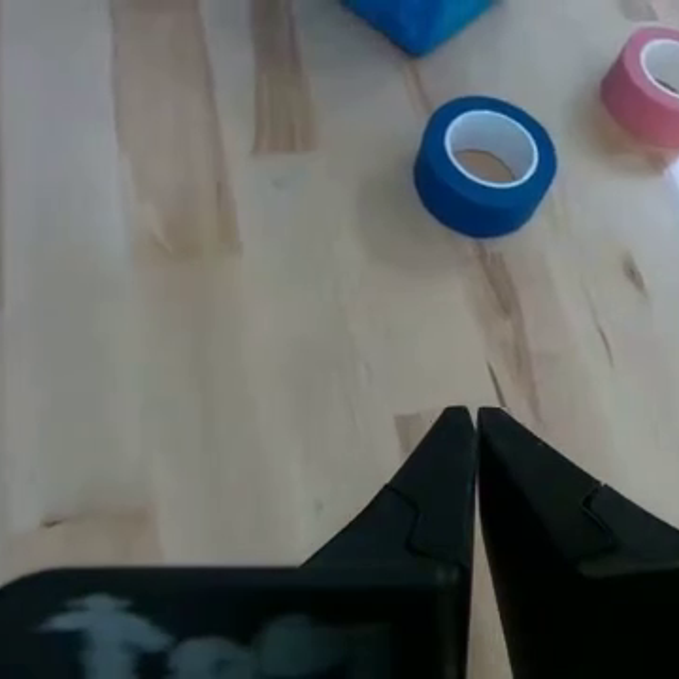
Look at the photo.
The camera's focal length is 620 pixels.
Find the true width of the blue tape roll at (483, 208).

That'd be about 5.7 centimetres.

